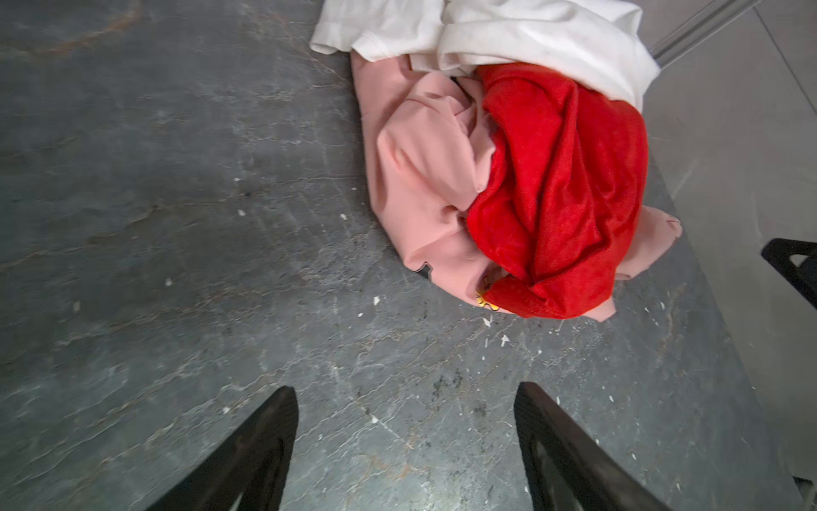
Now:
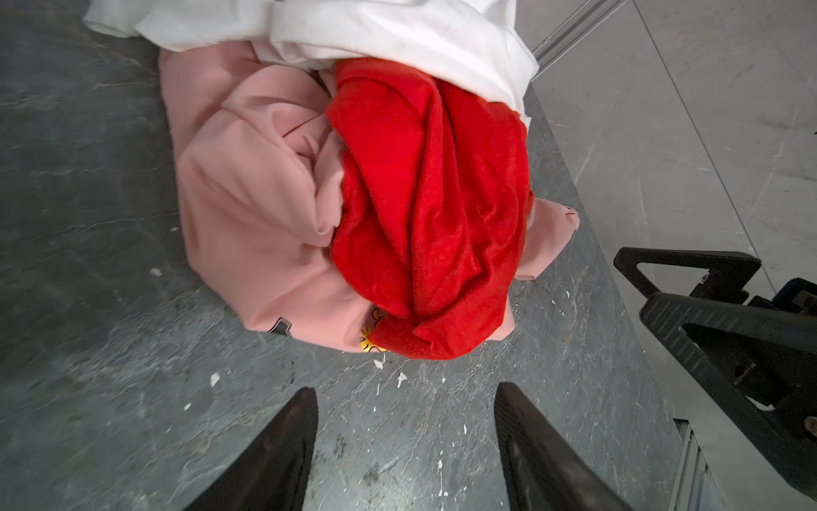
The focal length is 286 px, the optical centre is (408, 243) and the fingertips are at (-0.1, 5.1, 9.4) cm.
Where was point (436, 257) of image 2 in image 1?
[563, 223]
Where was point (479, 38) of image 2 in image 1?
[612, 46]
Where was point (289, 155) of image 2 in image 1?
[461, 131]
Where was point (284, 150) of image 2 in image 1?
[458, 128]
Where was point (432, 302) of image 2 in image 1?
[552, 262]
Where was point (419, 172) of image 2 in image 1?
[554, 151]
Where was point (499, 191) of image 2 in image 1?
[619, 175]
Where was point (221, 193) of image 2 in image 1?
[401, 160]
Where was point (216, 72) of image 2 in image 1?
[397, 76]
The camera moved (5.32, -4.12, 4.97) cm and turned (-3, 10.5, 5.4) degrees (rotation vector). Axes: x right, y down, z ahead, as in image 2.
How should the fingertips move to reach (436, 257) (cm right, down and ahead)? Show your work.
In image 1: (563, 223)
Lens distortion: small
With the camera's turn undone = (563, 223) rotated by (3, -10.5, -5.4) degrees = (498, 199)
Shift in x = 498 - 436 = 62 px
Pixels from centre = 498 - 408 = 90 px
Depth = (focal length * move right - pixels from centre * move ahead) / shift = (286 * 5.32 - 90 * 4.97) / 62 = (1521.52 - 447.3) / 62 = 1074.22 / 62 = 17.3 cm
Right of the camera = (x - centre x) * depth / focal length = (436 - 408) * 17.3 / 286 = 1.7 cm
Down from the camera = (y - centre y) * depth / focal length = (257 - 243) * 17.3 / 286 = 0.8 cm
From the fingertips = (right, down, depth) - fingertips = (1.7, 0.8, 17.3) - (-0.1, 5.1, 9.4) = (1.8, -4.3, 7.9) cm
Would the fingertips close on that exact spot? no
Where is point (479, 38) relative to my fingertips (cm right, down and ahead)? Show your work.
In image 1: (612, 46)
Lens distortion: small
With the camera's turn undone = (612, 46) rotated by (3, -10.5, -5.4) degrees = (529, 29)
Shift in x = 529 - 479 = 50 px
Pixels from centre = 529 - 408 = 121 px
Depth = (focal length * move right - pixels from centre * move ahead) / shift = (286 * 5.32 - 121 * 4.97) / 50 = (1521.52 - 601.37) / 50 = 920.15 / 50 = 18.4 cm
Right of the camera: about 4.6 cm
Down from the camera: about -12.3 cm
From the fingertips = (right, down, depth) - fingertips = (4.6, -12.3, 18.4) - (-0.1, 5.1, 9.4) = (4.7, -17.4, 9.0) cm
Would the fingertips close on that exact spot? no
